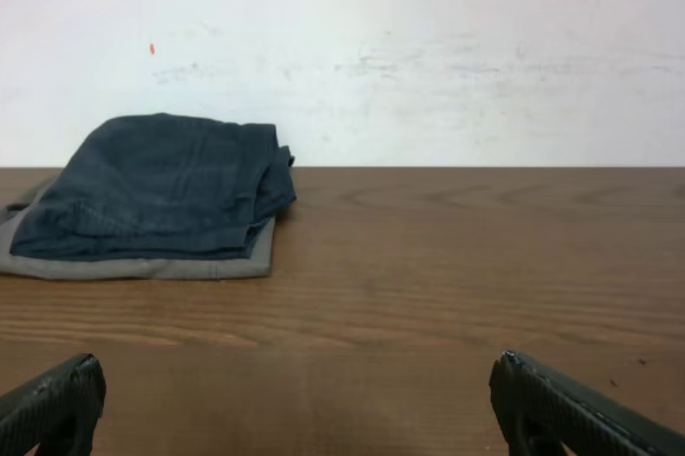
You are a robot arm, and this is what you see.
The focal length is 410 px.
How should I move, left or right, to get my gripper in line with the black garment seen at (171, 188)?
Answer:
Left for the black garment seen at (171, 188).
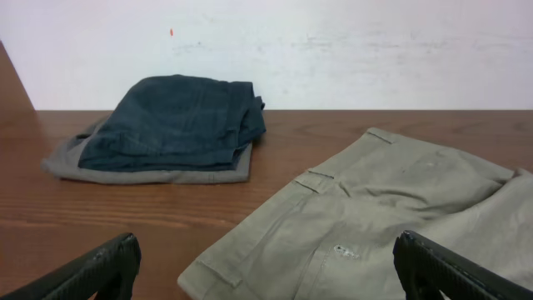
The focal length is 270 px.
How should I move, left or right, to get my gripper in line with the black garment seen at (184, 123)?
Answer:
Left for the black garment seen at (184, 123).
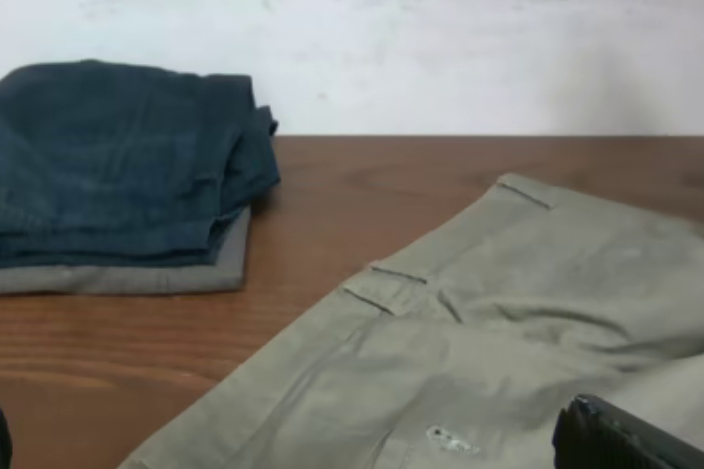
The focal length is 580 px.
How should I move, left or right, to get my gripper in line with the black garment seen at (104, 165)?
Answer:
Left for the black garment seen at (104, 165).
